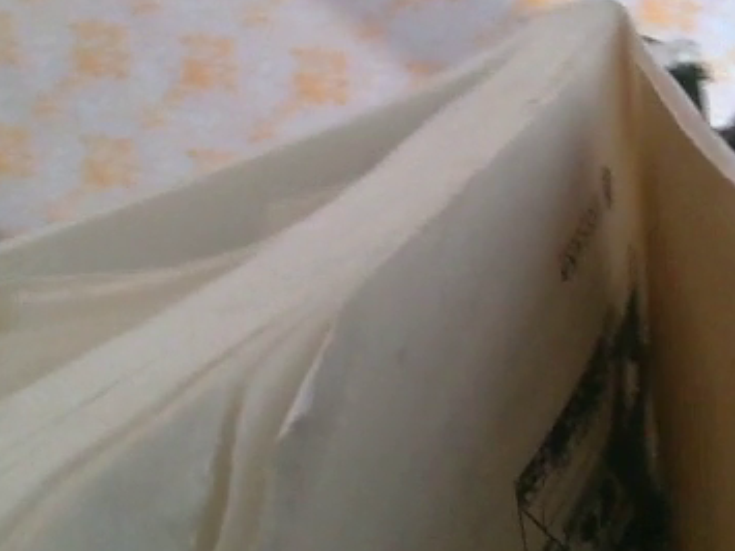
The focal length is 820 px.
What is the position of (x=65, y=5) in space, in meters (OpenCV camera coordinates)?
(-0.251, -0.225, 0.690)

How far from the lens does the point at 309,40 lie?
67.3 cm

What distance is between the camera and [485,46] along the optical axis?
660 millimetres

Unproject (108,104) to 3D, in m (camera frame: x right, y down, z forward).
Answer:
(-0.219, -0.145, 0.704)

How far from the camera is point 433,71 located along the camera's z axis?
2.194ft

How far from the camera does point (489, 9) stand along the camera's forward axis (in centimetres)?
65.4

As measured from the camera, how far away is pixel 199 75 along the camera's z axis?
0.690m

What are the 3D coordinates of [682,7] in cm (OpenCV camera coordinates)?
(25.1, -21.3, 63.9)

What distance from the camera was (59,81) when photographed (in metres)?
0.705

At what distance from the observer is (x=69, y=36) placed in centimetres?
69.5

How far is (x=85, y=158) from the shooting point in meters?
0.717

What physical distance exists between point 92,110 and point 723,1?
0.528 metres

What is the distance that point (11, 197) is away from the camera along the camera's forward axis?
733mm
